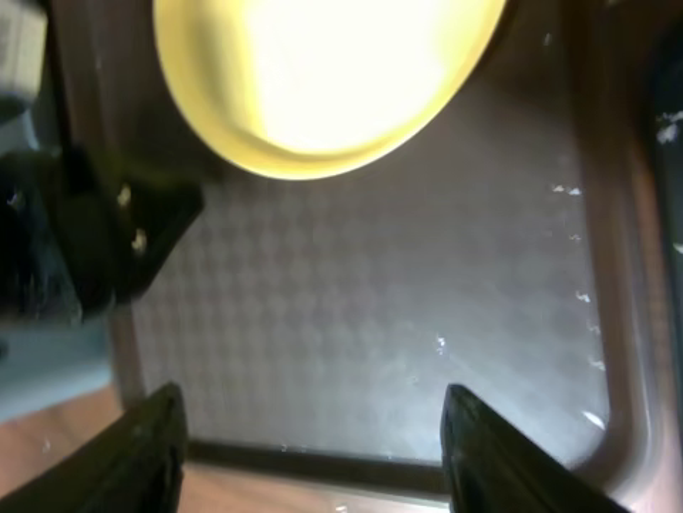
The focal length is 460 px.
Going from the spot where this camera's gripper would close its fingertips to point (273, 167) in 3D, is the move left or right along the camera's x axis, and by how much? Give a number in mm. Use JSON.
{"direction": "left", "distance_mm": 28}

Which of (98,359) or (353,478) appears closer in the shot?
(353,478)

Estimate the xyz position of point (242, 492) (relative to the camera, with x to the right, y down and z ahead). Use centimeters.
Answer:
(-6.2, 14.8, 28.6)

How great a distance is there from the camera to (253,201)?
25.7cm

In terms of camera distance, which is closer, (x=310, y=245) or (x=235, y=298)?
(x=310, y=245)

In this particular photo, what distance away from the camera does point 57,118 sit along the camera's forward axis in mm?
302

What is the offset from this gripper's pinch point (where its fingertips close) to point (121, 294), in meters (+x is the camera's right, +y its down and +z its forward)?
(-0.080, -0.019, 0.082)

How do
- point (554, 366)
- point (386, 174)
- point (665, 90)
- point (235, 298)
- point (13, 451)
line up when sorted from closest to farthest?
point (665, 90)
point (554, 366)
point (386, 174)
point (235, 298)
point (13, 451)

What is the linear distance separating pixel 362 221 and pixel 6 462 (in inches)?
16.26

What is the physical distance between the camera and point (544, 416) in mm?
207

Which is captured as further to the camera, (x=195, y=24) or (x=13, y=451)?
(x=13, y=451)

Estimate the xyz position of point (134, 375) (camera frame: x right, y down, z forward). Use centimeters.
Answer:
(-14.2, 8.2, 30.7)

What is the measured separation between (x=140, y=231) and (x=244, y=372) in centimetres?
11.4

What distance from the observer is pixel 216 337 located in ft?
0.911

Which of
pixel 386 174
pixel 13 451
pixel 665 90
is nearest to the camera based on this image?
pixel 665 90

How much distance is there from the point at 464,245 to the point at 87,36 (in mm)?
278

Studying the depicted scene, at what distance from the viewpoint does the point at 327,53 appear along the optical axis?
0.228 metres

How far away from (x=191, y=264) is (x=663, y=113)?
0.243m

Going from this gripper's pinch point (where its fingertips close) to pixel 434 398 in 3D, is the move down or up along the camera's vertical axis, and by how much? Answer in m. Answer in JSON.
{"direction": "down", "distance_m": 0.034}

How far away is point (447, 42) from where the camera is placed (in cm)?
20.3

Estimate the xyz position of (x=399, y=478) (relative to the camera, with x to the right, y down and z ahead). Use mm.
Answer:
(29, 113, 238)

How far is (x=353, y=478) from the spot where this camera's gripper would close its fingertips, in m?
0.175

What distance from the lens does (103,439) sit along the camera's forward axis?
0.073 metres

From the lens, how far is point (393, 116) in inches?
8.54

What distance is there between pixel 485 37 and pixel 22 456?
47.6 cm

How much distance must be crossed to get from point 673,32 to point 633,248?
3.14 inches

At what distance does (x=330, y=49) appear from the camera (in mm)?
227
